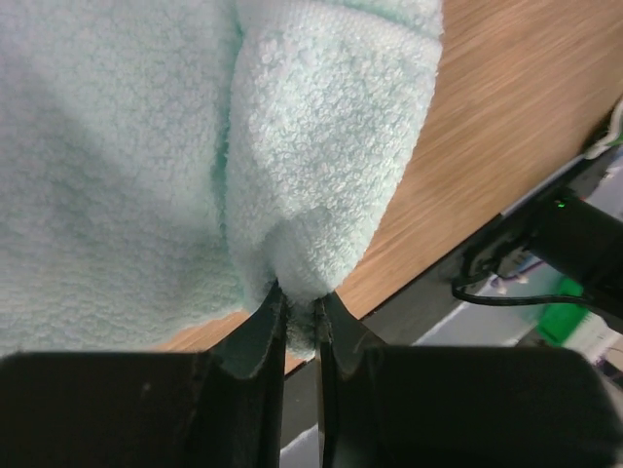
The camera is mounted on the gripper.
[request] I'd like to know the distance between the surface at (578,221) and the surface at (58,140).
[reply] 14.1 inches
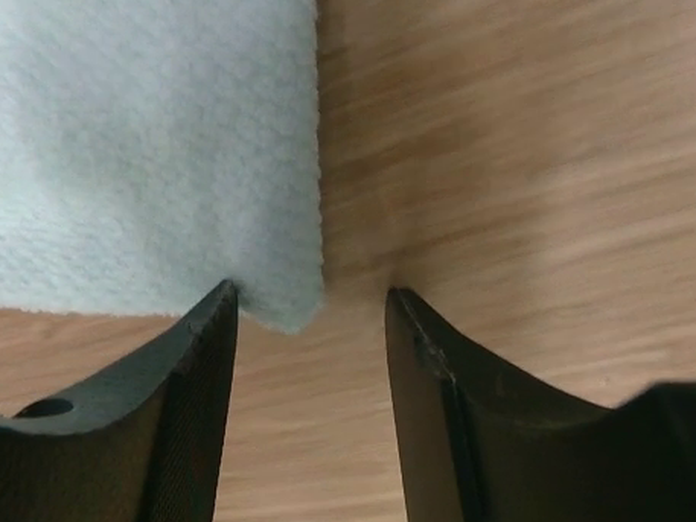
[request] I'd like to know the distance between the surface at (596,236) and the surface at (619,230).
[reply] 0.2 inches
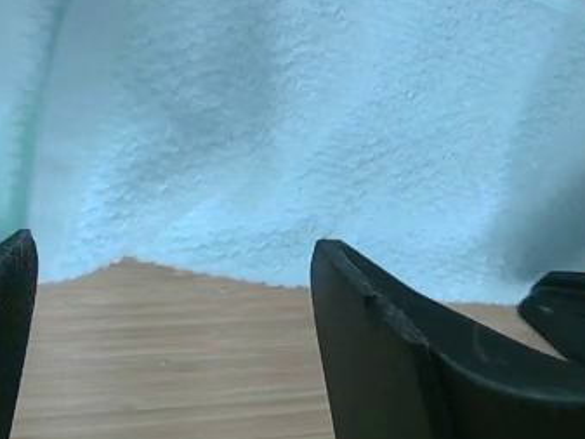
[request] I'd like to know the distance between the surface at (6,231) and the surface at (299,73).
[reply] 3.8 inches
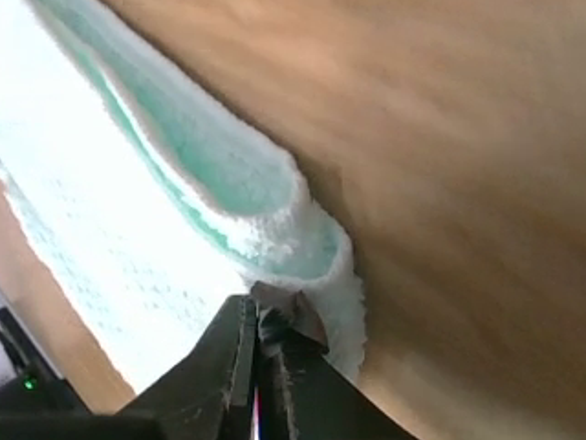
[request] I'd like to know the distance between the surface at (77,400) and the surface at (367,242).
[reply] 17.7 inches
